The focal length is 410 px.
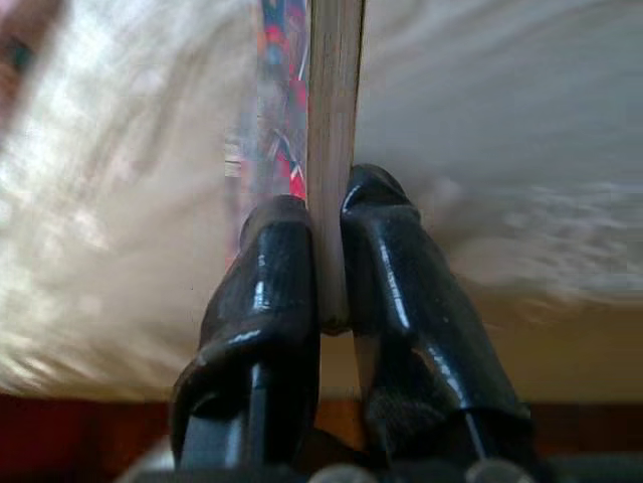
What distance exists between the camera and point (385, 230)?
0.221 ft

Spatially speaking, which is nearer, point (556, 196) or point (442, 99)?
point (556, 196)

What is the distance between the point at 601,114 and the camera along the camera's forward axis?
0.160 meters

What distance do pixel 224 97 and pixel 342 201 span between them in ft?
0.990

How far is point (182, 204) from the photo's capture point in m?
0.359

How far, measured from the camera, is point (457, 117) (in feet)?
0.657

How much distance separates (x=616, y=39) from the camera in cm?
16.2

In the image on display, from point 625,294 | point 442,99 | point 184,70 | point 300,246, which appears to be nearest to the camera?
point 300,246

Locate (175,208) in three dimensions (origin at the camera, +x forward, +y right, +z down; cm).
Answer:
(36.7, -13.1, -2.7)

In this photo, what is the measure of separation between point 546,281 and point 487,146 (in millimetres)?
67

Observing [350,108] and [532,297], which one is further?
[532,297]

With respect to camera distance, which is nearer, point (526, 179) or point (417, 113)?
point (526, 179)

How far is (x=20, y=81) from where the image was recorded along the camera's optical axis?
0.883 m

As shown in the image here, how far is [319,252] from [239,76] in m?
0.298

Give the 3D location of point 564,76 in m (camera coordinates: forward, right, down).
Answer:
(0.172, 0.108, -0.070)

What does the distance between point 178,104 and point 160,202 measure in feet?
0.334

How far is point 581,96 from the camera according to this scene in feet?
0.545

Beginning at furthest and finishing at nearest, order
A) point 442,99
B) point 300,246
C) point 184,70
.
point 184,70 → point 442,99 → point 300,246

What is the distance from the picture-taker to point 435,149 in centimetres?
20.5

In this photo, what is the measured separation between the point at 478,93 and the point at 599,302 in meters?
0.110

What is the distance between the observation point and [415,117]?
21.5cm

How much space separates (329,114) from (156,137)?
39.3cm

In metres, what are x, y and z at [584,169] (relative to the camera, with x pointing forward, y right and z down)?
(0.162, 0.110, -0.028)
